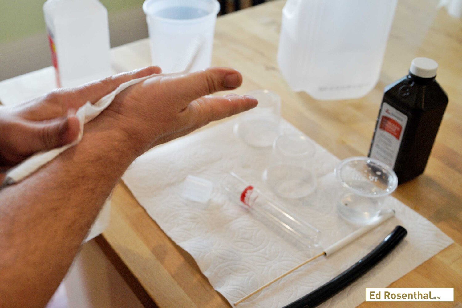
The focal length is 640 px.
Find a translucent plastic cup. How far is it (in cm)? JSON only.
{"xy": [362, 188], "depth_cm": 60.6}
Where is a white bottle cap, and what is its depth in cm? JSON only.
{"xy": [196, 188], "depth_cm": 61.1}
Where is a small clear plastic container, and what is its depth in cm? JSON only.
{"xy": [270, 212], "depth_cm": 59.6}
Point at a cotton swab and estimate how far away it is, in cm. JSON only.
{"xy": [330, 249], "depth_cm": 55.8}
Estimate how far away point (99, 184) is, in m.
0.48
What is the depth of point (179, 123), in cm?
52.7
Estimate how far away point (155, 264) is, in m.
0.55
